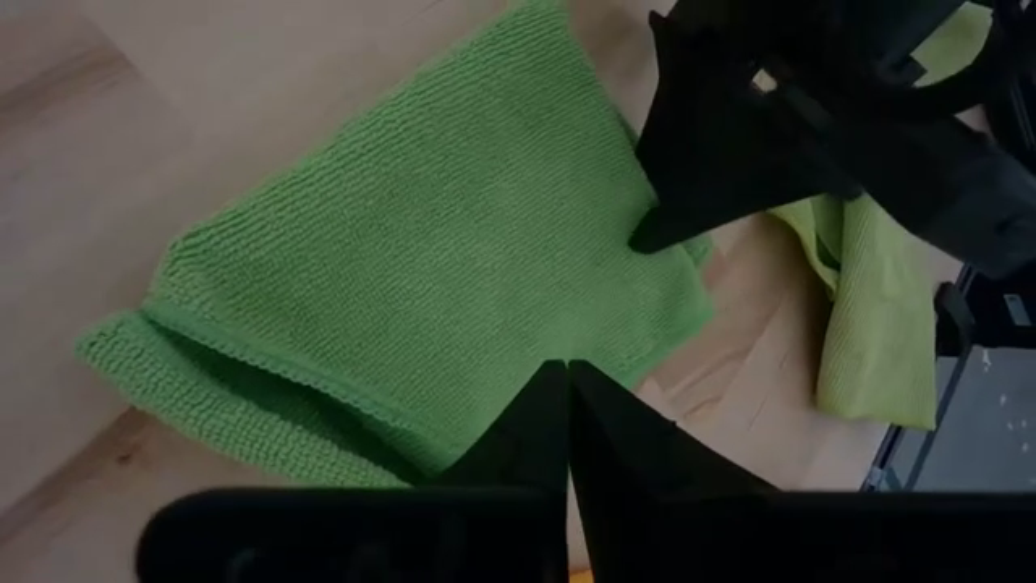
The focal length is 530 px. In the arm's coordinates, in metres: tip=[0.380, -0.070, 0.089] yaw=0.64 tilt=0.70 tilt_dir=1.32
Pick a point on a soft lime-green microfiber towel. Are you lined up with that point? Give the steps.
Soft lime-green microfiber towel: at (876, 381)
Where the gripper would land if lowered vertically: (407, 365)
Gap right in the image ~ 0.282 m
Gap up in the image ~ -0.019 m
Image right, in the arm's axes = (cos(yaw), sin(yaw)) = (cos(0.64), sin(0.64)) = (0.802, 0.597)
Image up, in the arm's axes = (-sin(yaw), cos(yaw)) = (-0.597, 0.802)
Move = gap right * image right + gap up * image up = 0.282 * (0.802, 0.597) + (-0.019) * (-0.597, 0.802) = (0.238, 0.153) m
Goal = tip + move = (0.380, -0.070) + (0.238, 0.153) = (0.618, 0.083) m
Length of the move = sqrt(0.238**2 + 0.153**2) = 0.283 m
Lined up (within 0.02 m)? 0.283 >= 0.02, so no
